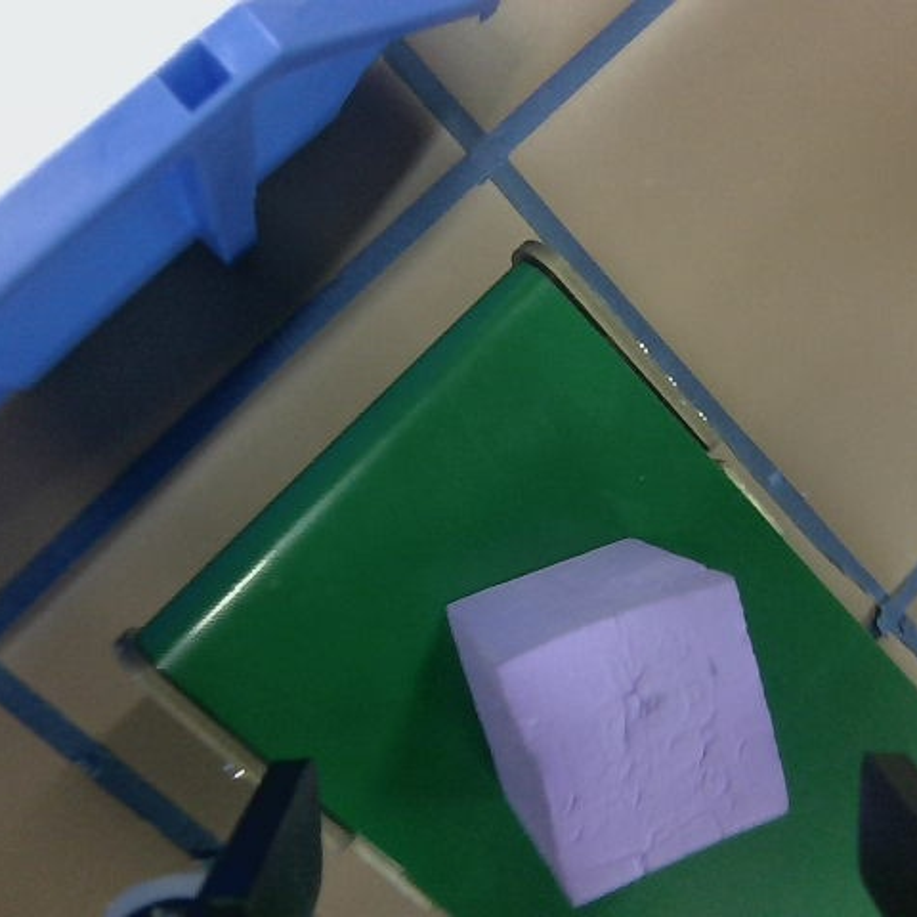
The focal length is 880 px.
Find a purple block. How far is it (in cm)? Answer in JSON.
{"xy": [612, 673], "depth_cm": 20.0}
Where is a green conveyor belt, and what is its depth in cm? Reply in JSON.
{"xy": [518, 449], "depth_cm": 25.0}
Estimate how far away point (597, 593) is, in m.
0.219
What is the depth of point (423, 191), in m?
0.310
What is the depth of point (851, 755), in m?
0.281
